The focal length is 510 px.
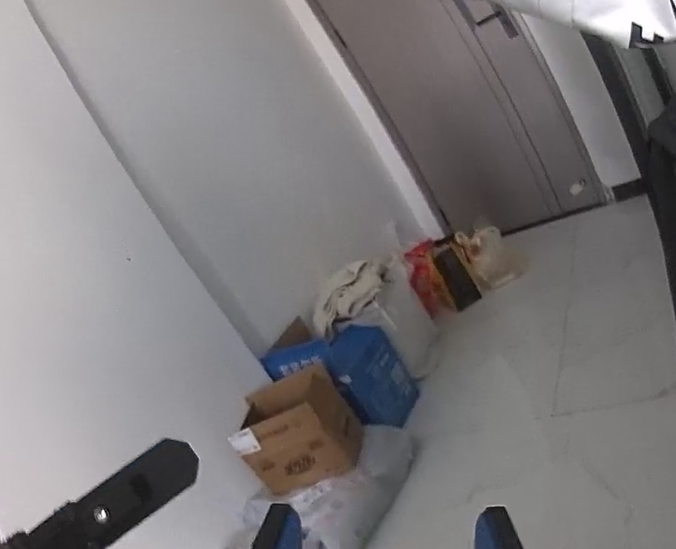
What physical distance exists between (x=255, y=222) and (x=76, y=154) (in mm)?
662

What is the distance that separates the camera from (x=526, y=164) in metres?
2.309

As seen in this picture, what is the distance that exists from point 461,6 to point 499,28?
195 millimetres

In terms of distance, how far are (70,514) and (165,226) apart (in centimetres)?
135.9

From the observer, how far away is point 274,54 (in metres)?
2.106

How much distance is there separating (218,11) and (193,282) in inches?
48.68

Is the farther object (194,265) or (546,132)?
(546,132)

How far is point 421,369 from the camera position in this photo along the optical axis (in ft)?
5.369

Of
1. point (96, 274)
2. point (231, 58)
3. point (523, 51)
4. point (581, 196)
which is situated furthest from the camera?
point (581, 196)

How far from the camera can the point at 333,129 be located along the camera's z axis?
2276 millimetres

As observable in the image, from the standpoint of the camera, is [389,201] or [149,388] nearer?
[149,388]

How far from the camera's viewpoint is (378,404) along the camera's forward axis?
55.40 inches

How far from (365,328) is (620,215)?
1285 millimetres

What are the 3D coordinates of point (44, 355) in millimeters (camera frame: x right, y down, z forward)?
(-656, 145, 999)

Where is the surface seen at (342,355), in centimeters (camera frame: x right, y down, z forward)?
(1.4, 22.3, 141.3)

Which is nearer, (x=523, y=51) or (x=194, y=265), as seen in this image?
(x=194, y=265)

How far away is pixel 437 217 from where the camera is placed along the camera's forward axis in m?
2.629

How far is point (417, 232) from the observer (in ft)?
8.485

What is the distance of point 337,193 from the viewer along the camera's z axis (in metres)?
2.141

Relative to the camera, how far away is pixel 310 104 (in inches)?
86.33

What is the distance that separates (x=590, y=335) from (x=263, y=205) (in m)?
1.139

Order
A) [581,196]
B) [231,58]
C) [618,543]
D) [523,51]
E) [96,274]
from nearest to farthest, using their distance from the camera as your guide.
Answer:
[618,543] → [96,274] → [231,58] → [523,51] → [581,196]

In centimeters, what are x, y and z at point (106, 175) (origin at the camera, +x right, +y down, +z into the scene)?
(-61.8, -29.0, 127.2)
